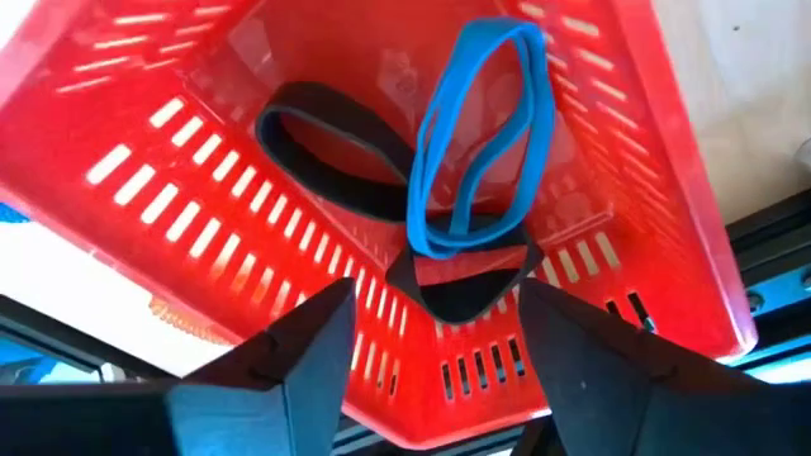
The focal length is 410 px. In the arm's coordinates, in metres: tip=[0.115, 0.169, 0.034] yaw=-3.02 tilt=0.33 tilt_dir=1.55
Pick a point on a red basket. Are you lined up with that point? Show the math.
Red basket: at (142, 77)
Where the gripper would land: (442, 228)
Error right in the image ≈ -0.079 m
Error up in the image ≈ 0.047 m
Image right, in the arm's axes = (cos(yaw), sin(yaw)) = (cos(-3.02), sin(-3.02)) = (-0.993, -0.121)
Image up, in the arm's axes = (-sin(yaw), cos(yaw)) = (0.121, -0.993)
Move = error right * image right + error up * image up = -0.079 * (-0.993, -0.121) + 0.047 * (0.121, -0.993) = (0.084, -0.037) m
Target = tip + move = (0.115, 0.169) + (0.084, -0.037) = (0.199, 0.132) m
Distance to move = sqrt(0.084^2 + (-0.037)^2) = 0.092 m
Lined up (within 0.02 m)? 0.092 >= 0.02, so no
